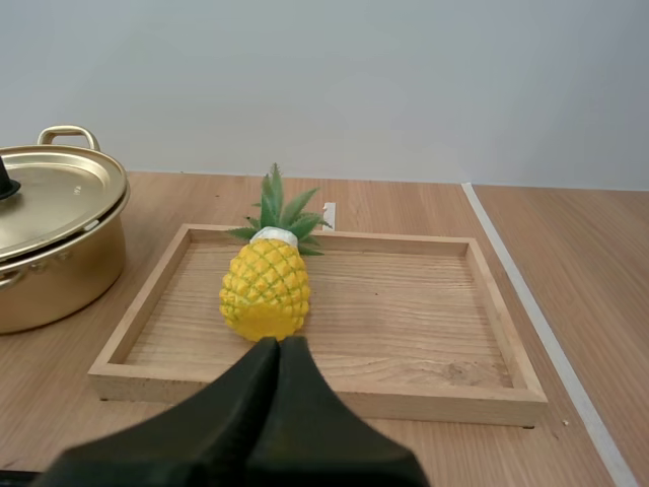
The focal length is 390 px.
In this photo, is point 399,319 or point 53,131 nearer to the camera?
point 399,319

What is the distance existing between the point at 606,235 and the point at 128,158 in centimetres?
54.9

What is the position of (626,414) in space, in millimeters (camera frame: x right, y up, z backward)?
(183, -102, -238)

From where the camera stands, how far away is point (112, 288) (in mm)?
319

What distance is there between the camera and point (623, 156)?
45.4 centimetres

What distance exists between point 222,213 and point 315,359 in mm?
220

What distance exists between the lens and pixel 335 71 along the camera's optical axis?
41.2 centimetres

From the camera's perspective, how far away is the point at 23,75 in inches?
16.94

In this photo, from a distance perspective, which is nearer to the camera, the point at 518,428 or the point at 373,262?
the point at 518,428

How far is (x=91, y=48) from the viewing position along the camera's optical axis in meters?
0.409

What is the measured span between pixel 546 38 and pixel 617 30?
0.065 m

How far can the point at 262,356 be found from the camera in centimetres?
9.7

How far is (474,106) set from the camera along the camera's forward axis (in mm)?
428

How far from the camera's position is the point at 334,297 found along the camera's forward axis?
30.4 cm

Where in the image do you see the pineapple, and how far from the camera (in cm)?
(266, 289), 23.4 cm

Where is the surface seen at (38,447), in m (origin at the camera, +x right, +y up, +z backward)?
(-0.160, -0.111, -0.216)

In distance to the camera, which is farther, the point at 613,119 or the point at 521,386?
the point at 613,119

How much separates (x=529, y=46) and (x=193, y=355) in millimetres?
420
